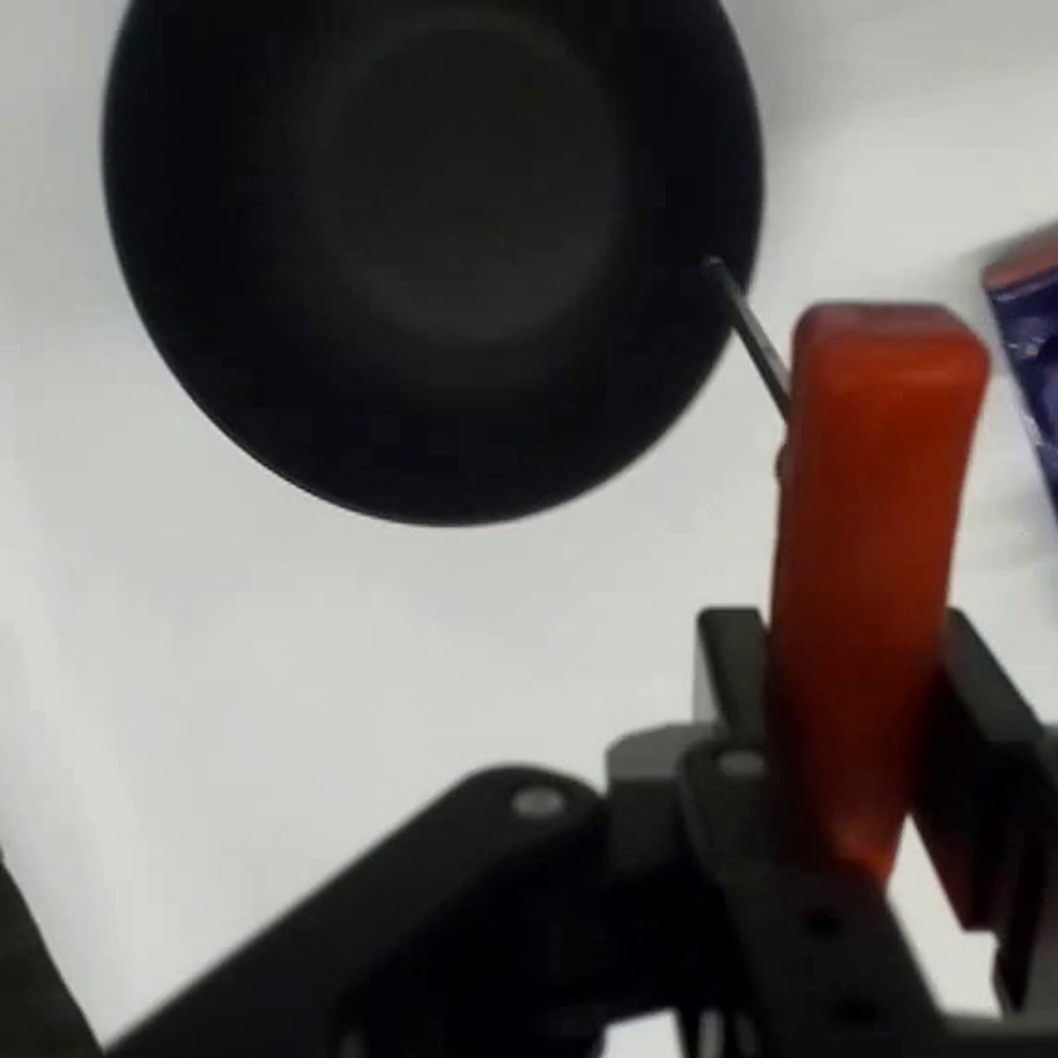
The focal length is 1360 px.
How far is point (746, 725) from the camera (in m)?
0.144
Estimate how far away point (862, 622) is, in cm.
14.7
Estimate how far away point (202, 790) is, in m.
0.521
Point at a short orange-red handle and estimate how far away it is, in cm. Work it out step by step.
Pixel: (883, 500)
Edge pixels: (772, 579), (948, 600)
Size in pixels = sqrt((948 - 772)**2 + (600 - 579)**2) = 177 px
True size ~ 1.9 cm
Depth = focal length * true size / size in pixels = 1360 * 1.9 / 177 = 14.6 cm
